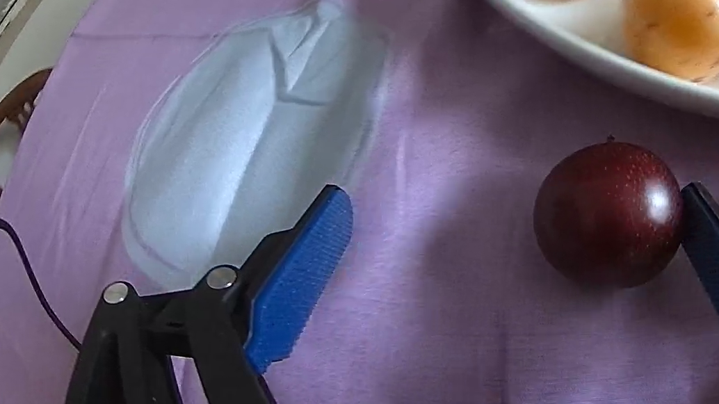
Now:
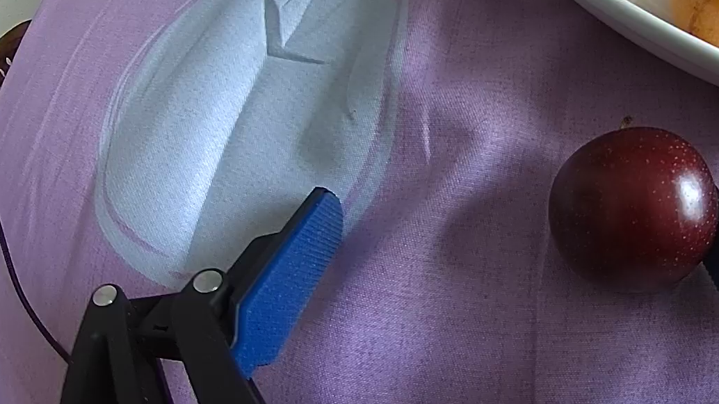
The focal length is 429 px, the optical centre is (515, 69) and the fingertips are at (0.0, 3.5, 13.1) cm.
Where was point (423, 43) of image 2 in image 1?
[403, 83]
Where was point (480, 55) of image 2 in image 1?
[452, 93]
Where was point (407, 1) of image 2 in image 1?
[392, 46]
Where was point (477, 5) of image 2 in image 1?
[453, 47]
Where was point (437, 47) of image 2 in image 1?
[415, 86]
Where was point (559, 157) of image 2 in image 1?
[529, 177]
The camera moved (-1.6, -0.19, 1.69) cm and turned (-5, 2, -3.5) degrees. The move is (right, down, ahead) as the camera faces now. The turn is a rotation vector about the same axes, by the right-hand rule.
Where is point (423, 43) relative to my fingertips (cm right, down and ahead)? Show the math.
In image 1: (403, 83)
Lens distortion: small
Corrected for the turn = (403, 83) rotated by (5, -2, 3.5) degrees = (387, 38)
Parallax in x = 387 - 423 = -36 px
Pixels from centre = 387 - 515 = -128 px
Depth = (focal length * move right - pixels from centre * move ahead) / parallax = (429 * (-1.6) - (-128) * 1.69) / (-36) = (-686.4 - (-216.32)) / (-36) = -470.08 / (-36) = 13.1 cm
Right of the camera = (x - centre x) * depth / focal length = (423 - 515) * 13.1 / 429 = -2.8 cm
Down from the camera = (y - centre y) * depth / focal length = (43 - 69) * 13.1 / 429 = -0.8 cm
Offset = (right, down, depth) - fingertips = (-2.8, -0.8, 13.1) - (0.0, 3.5, 13.1) = (-2.8, -4.3, 0.0) cm
Between the fingers? no
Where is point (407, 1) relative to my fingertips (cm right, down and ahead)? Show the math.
In image 1: (392, 46)
Lens distortion: small
Corrected for the turn = (392, 46) rotated by (5, -2, 3.5) degrees = (377, 0)
Parallax in x = 377 - 407 = -30 px
Pixels from centre = 377 - 515 = -138 px
Depth = (focal length * move right - pixels from centre * move ahead) / parallax = (429 * (-1.6) - (-138) * 1.69) / (-30) = (-686.4 - (-233.22)) / (-30) = -453.18 / (-30) = 15.1 cm
Right of the camera = (x - centre x) * depth / focal length = (407 - 515) * 15.1 / 429 = -3.8 cm
Down from the camera = (y - centre y) * depth / focal length = (1 - 69) * 15.1 / 429 = -2.4 cm
Offset = (right, down, depth) - fingertips = (-3.8, -2.4, 15.1) - (0.0, 3.5, 13.1) = (-3.8, -5.9, 2.0) cm
Between the fingers? no
